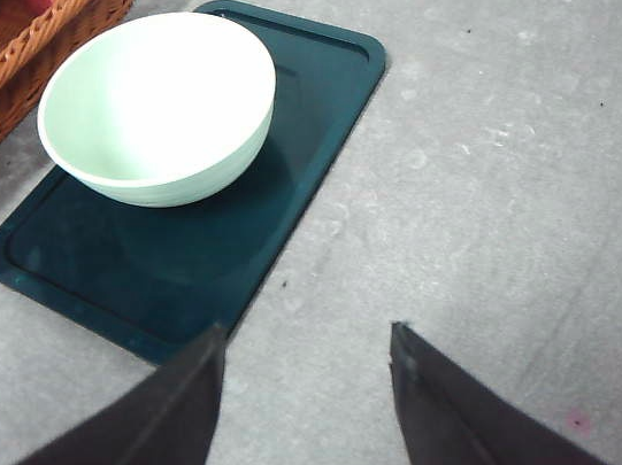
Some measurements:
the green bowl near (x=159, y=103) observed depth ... 34.1cm
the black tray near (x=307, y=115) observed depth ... 35.1cm
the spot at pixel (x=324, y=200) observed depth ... 32.1cm
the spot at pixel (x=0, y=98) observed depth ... 33.8cm
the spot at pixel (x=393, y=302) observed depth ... 28.4cm
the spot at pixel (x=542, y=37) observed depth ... 37.7cm
